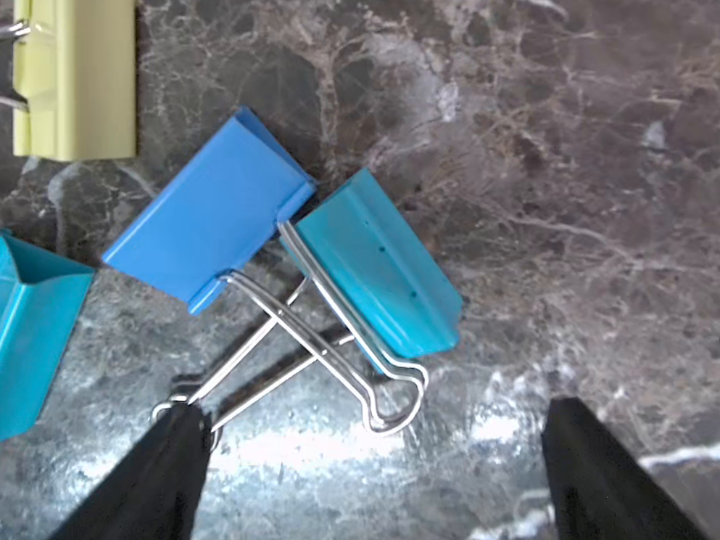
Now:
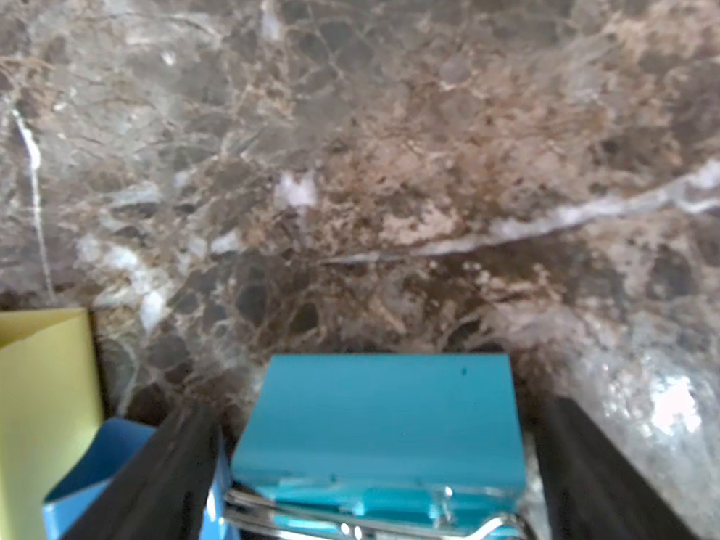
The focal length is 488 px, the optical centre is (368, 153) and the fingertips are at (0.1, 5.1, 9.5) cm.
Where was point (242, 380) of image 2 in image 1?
[187, 63]
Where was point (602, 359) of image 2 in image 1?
[431, 79]
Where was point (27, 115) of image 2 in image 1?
out of view
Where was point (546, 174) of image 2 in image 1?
out of view
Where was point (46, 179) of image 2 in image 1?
out of view
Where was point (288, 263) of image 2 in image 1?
out of view
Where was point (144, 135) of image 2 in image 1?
out of view
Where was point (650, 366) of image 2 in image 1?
[458, 87]
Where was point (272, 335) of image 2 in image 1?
[217, 33]
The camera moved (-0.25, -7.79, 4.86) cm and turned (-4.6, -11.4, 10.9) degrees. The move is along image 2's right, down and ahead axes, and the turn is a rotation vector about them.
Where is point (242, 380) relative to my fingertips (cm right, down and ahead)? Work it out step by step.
Match in image 1: (187, 63)
Lens distortion: small
Corrected for the turn = (187, 63) rotated by (4.6, 11.4, -10.9) degrees = (272, 54)
Disparity in y = 54 - 380 = -326 px
Pixels from centre = 54 - 153 = -99 px
Depth = (focal length · move down - pixels from centre · move ahead) / disparity = (488 · (-7.79) - (-99) · 4.86) / (-326) = (-3801.52 - (-481.14)) / (-326) = -3320.38 / (-326) = 10.2 cm
Right of the camera ≈ -2.6 cm
Down from the camera ≈ 4.4 cm
Offset = (right, down, depth) - fingertips = (-2.6, 4.4, 10.2) - (0.1, 5.1, 9.5) = (-2.7, -0.7, 0.7) cm
Between the fingers? maybe
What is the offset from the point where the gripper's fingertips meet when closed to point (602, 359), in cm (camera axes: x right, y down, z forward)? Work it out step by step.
Match in image 1: (431, 79)
Lens distortion: small
Corrected for the turn = (431, 79) rotated by (4.6, 11.4, -10.9) degrees = (515, 13)
Disparity in y = 13 - 359 = -346 px
Pixels from centre = 13 - 153 = -140 px
Depth = (focal length · move down - pixels from centre · move ahead) / disparity = (488 · (-7.79) - (-140) · 4.86) / (-346) = (-3801.52 - (-680.4)) / (-346) = -3121.12 / (-346) = 9.0 cm
Right of the camera ≈ 4.3 cm
Down from the camera ≈ 3.6 cm
Offset = (right, down, depth) - fingertips = (4.3, 3.6, 9.0) - (0.1, 5.1, 9.5) = (4.2, -1.5, -0.5) cm
Between the fingers? maybe
